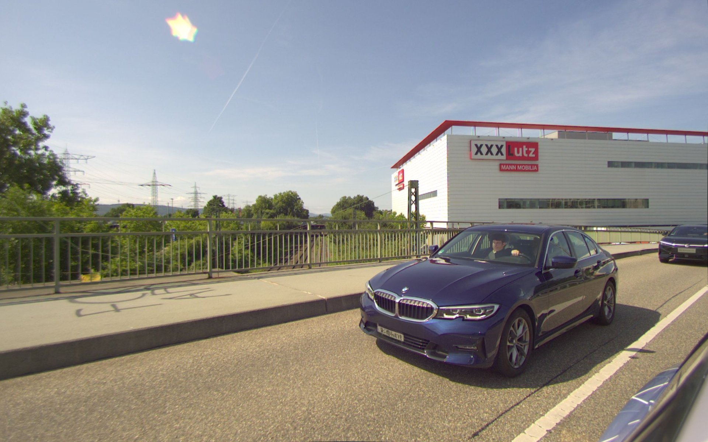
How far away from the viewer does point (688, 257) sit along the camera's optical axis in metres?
13.9

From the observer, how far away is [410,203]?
1510 centimetres

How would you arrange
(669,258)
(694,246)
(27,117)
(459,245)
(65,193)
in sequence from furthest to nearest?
1. (65,193)
2. (27,117)
3. (669,258)
4. (694,246)
5. (459,245)

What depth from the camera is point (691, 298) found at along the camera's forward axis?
7.02m

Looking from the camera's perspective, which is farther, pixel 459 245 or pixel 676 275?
pixel 676 275

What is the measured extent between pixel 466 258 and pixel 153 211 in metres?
67.0

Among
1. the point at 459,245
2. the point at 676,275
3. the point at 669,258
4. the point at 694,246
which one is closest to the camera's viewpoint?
the point at 459,245

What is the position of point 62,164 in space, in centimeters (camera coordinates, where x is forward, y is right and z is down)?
(3738, -2932, -516)

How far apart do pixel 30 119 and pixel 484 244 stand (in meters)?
39.7

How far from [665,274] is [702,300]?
14.3 feet

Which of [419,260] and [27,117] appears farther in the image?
[27,117]

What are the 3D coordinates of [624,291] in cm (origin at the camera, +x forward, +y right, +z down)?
(777, 584, 153)

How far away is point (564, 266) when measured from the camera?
4.36 m

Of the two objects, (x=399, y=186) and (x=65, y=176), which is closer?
(x=399, y=186)

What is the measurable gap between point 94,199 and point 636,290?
170 ft

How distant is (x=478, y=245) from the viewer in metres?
5.95

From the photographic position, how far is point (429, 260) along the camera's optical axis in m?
4.57

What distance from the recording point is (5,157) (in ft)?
99.7

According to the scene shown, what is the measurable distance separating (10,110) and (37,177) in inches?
214

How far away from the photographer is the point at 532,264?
4240mm

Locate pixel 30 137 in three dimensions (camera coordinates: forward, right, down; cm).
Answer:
(3077, -2682, -638)

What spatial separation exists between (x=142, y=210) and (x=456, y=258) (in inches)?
2483

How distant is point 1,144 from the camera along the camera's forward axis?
29988 mm
